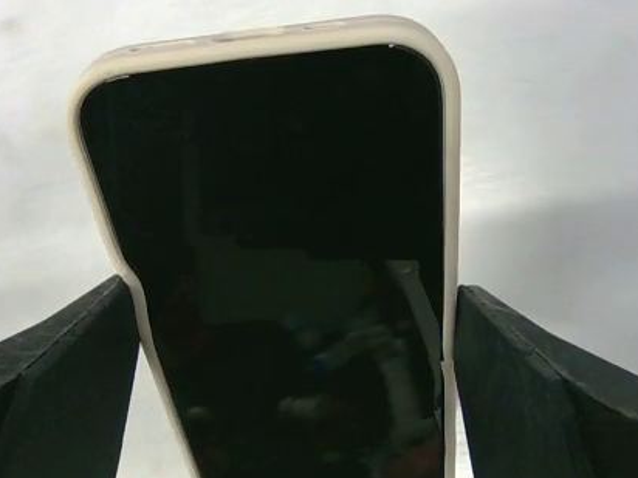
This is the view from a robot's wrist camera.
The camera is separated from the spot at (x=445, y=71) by 11.0 centimetres.
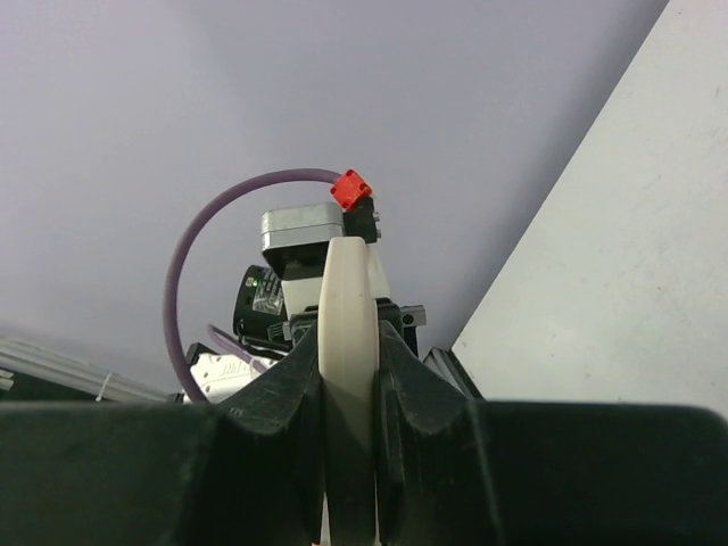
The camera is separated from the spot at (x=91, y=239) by 70.8 centimetres.
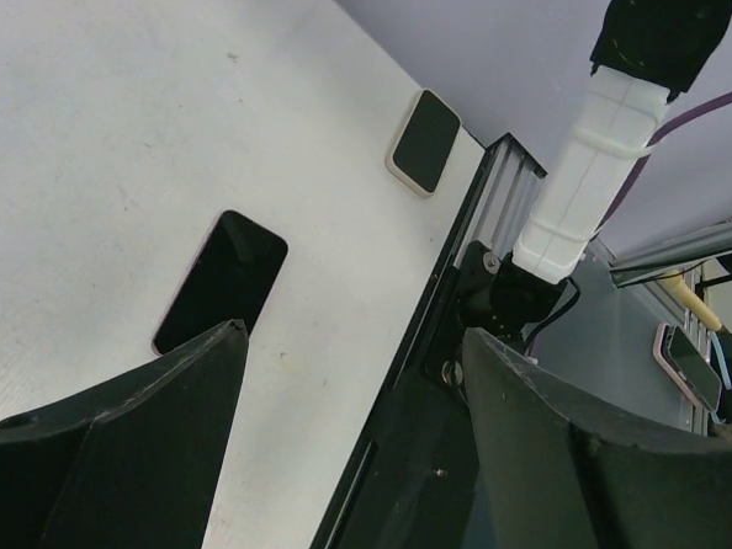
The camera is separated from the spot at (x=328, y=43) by 58.2 centimetres.
